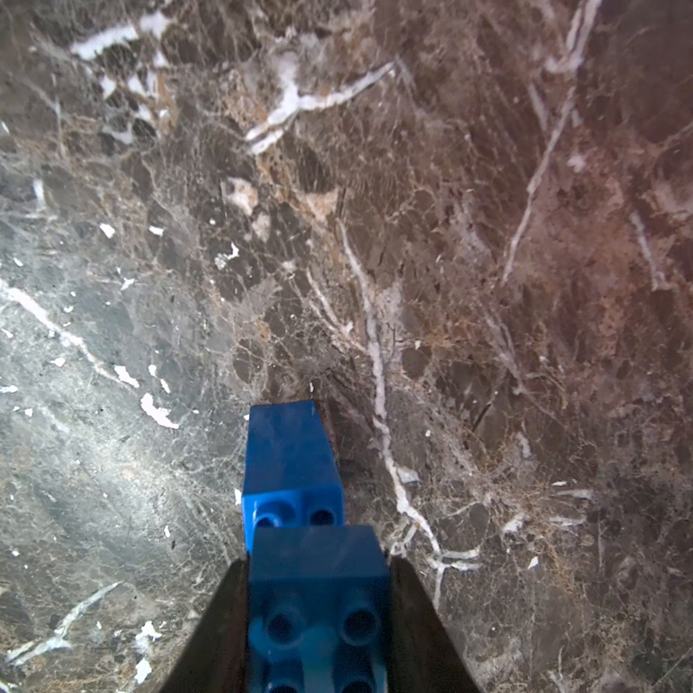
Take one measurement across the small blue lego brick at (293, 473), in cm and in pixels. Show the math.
Actual size: about 3.2 cm
Opposite edges: (244, 479), (337, 468)
Apparent size = sqrt((337 - 244)^2 + (479 - 468)^2) = 94 px
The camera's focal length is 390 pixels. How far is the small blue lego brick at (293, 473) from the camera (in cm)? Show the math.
Depth = focal length * actual size / apparent size = 390 * 3.2 / 94 = 13.3 cm
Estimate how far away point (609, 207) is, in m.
0.195
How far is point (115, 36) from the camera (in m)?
0.153
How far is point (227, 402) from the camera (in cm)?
19.1
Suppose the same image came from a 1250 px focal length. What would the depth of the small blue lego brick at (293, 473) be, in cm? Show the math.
Depth = focal length * actual size / apparent size = 1250 * 3.2 / 94 = 42.6 cm
